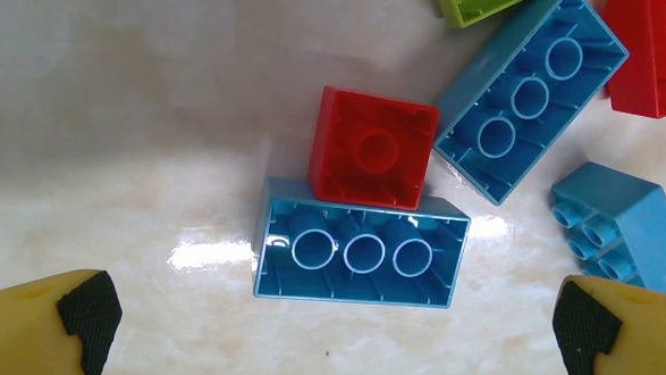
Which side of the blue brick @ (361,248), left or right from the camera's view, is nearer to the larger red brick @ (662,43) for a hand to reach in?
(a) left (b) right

b

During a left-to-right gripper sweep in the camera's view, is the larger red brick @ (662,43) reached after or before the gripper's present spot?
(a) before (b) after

b

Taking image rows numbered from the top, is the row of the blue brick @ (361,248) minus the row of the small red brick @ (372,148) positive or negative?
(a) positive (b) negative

a

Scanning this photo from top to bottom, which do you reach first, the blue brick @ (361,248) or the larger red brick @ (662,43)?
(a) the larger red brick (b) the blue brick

a

